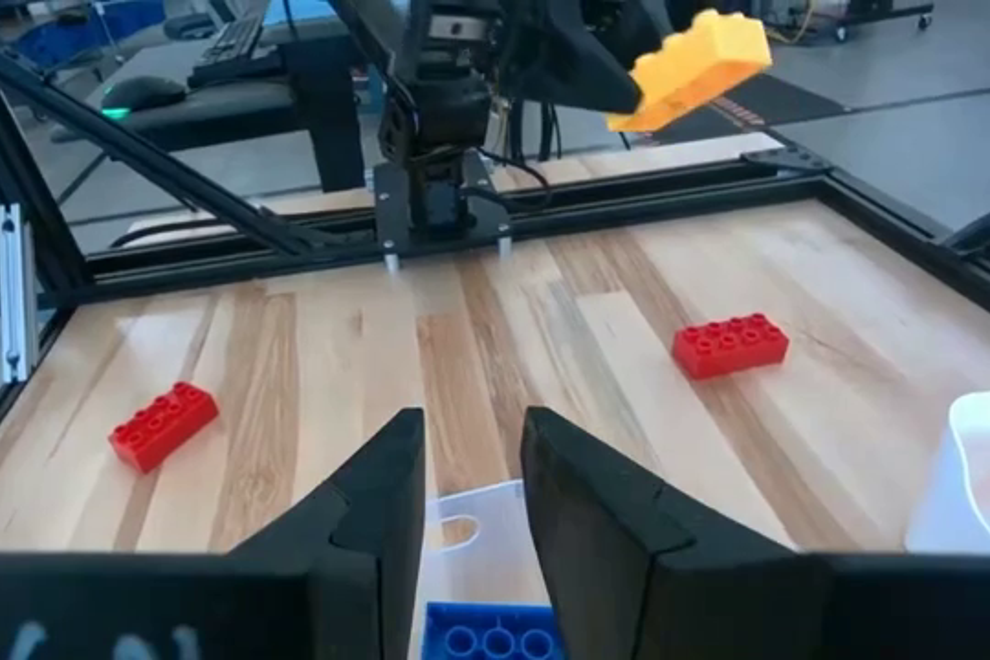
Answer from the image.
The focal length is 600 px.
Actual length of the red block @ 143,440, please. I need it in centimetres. 6.7 cm.
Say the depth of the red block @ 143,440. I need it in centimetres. 38.2 cm.
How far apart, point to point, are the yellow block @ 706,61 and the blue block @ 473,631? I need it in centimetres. 25.3 cm.
